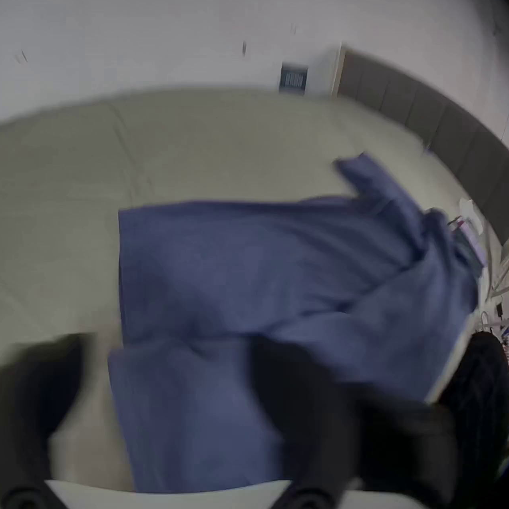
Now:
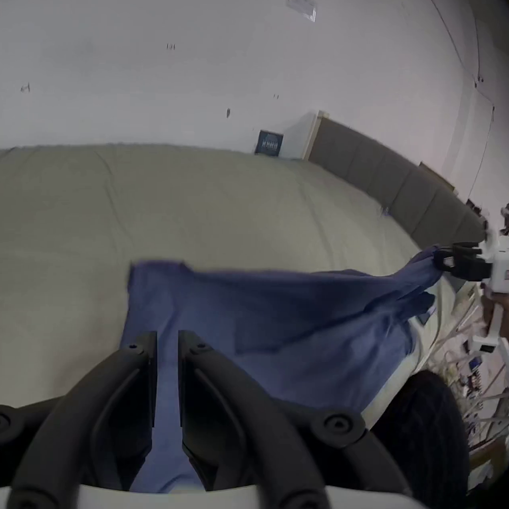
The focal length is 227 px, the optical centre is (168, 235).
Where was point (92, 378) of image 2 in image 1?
on the gripper
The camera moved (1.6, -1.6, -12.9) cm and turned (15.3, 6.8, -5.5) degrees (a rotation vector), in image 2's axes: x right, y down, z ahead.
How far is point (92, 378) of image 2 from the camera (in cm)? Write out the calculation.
Same point in image 1: it moves with the camera, so can't triangulate
Depth by eye ≈ 6.5 cm
